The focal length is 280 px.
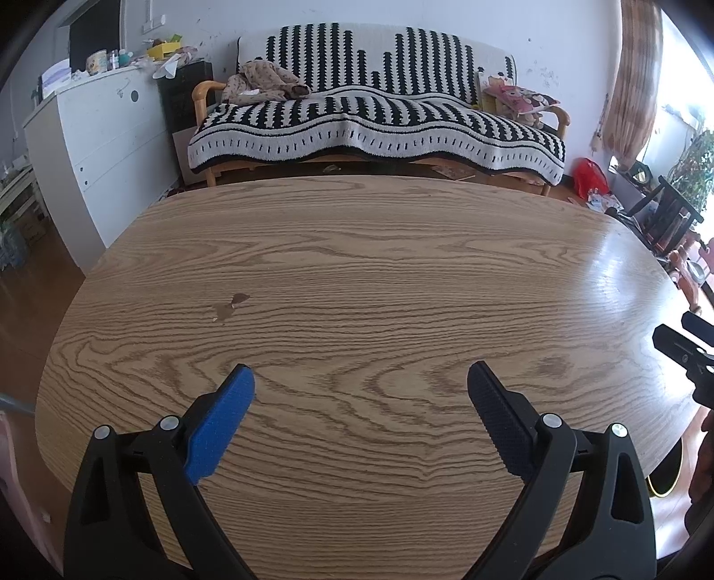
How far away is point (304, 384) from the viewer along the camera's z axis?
204mm

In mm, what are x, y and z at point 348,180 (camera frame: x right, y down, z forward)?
(-18, -186, 445)

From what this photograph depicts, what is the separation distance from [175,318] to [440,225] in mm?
350

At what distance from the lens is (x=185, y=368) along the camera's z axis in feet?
0.669

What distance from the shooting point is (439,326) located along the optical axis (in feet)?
0.809

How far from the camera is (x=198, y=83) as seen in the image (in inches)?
39.96

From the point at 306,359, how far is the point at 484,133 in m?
1.102

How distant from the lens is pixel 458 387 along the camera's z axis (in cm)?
20.5

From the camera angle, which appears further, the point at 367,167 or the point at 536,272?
the point at 367,167

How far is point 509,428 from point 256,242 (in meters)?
0.327

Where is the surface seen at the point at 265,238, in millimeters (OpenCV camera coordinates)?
(-117, -64, 330)

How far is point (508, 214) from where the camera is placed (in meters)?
0.403

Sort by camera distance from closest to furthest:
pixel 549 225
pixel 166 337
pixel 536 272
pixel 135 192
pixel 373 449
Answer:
pixel 373 449
pixel 166 337
pixel 536 272
pixel 549 225
pixel 135 192

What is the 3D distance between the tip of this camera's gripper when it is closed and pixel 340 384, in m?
0.087

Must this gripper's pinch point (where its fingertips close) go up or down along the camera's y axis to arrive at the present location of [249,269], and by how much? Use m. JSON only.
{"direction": "up", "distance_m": 0.057}

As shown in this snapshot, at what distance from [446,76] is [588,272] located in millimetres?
1421

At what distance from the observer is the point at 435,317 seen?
25.4cm

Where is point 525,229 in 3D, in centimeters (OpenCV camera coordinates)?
(27.0, -9.6, 37.7)

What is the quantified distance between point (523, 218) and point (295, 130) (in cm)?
82.7

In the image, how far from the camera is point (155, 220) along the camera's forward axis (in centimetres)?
37.2

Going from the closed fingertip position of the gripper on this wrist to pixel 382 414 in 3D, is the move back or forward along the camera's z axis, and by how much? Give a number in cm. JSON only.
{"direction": "forward", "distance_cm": 6.0}

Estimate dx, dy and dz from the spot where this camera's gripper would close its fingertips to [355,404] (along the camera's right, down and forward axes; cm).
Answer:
(-0.2, 5.2, 6.5)

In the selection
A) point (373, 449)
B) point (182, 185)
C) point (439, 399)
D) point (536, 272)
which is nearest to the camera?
point (373, 449)

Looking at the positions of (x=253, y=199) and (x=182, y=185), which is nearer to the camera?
(x=253, y=199)

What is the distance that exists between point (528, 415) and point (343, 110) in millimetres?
1056

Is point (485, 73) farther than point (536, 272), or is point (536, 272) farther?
point (485, 73)

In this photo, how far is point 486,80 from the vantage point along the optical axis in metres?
1.104
